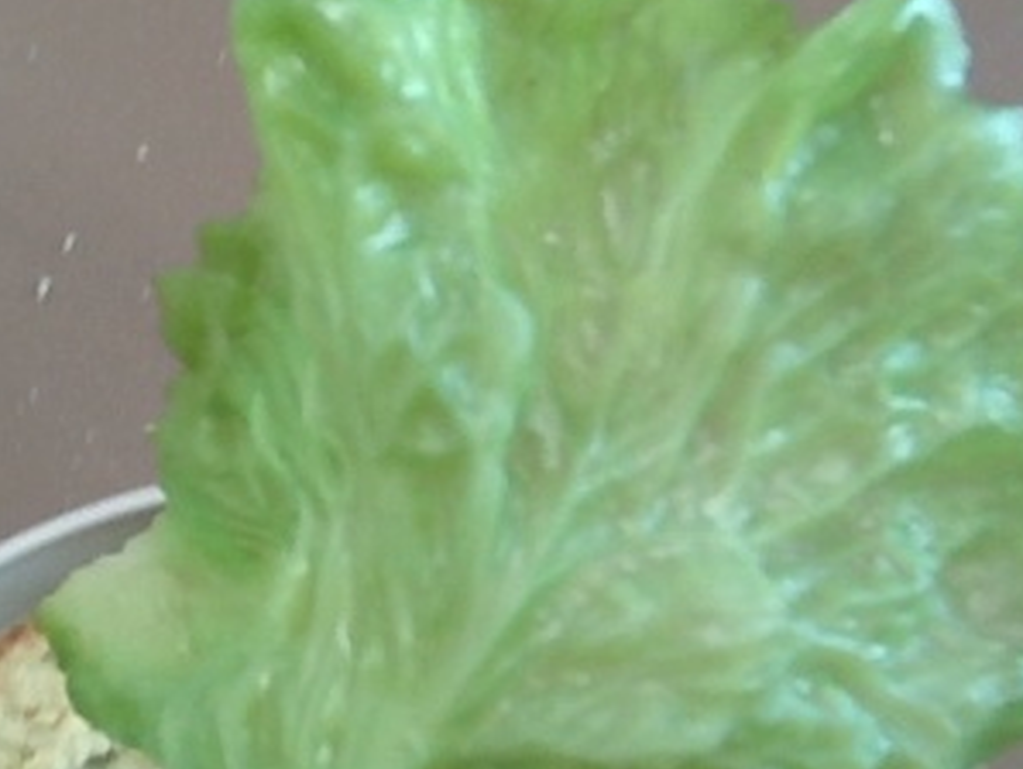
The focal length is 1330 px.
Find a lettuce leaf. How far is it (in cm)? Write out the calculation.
Position in the image: (629, 458)
Opposite edges: (79, 703), (969, 100)
Size in the image = sqrt((969 - 79)^2 + (703 - 100)^2) = 1075 px
Real size: about 10.6 cm
Distance = focal length * real size / size in the image = 1330 * 10.6 / 1075 = 13.1 cm
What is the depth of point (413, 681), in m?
0.127
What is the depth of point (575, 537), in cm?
12.3
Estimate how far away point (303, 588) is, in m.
0.127
